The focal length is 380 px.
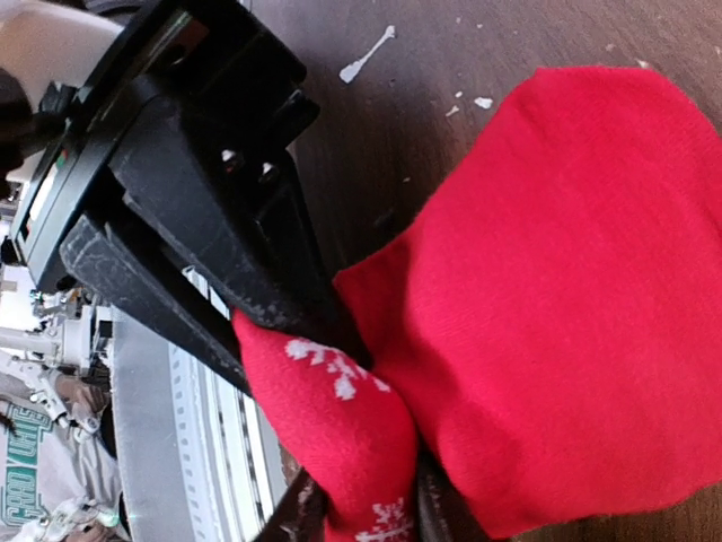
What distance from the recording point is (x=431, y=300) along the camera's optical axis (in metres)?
0.077

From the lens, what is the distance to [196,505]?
0.204 metres

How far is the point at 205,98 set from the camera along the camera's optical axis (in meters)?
0.095

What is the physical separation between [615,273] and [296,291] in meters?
0.063

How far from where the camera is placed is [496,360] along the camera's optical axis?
0.068 m

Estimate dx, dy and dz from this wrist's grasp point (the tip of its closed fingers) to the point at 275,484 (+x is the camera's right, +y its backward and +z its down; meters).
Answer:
(-0.040, -0.053, 0.039)

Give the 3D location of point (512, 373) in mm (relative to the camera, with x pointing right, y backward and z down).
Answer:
(27, -66, 19)

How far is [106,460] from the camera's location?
70.9cm

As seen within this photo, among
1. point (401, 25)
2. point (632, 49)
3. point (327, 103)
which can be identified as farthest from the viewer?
point (327, 103)

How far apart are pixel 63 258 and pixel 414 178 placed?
9.7cm

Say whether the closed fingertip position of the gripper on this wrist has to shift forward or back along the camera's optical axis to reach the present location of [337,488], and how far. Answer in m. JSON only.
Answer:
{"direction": "back", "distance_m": 0.028}

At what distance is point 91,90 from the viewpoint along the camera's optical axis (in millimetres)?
69

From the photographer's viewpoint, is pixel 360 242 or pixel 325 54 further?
pixel 325 54

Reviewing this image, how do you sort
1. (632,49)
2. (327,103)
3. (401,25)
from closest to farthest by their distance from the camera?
(632,49)
(401,25)
(327,103)

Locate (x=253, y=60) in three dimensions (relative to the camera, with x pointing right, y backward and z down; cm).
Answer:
(-3.3, -9.7, -6.0)

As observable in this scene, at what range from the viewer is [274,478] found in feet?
0.477

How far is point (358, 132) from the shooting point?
127mm

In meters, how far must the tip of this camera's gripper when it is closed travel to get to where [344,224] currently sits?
0.078

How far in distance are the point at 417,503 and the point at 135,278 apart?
7.8 cm

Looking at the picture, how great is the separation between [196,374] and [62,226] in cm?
15.5

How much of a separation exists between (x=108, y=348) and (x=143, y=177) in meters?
0.649

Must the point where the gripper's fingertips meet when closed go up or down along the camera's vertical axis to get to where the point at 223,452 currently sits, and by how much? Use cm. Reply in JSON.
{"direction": "down", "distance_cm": 4.3}

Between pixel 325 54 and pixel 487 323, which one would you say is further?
pixel 325 54

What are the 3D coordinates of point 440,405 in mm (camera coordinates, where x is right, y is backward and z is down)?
(15, -74, 28)

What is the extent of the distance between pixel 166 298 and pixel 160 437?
271 millimetres

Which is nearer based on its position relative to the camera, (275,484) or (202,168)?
(202,168)

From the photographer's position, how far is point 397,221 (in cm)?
10.9
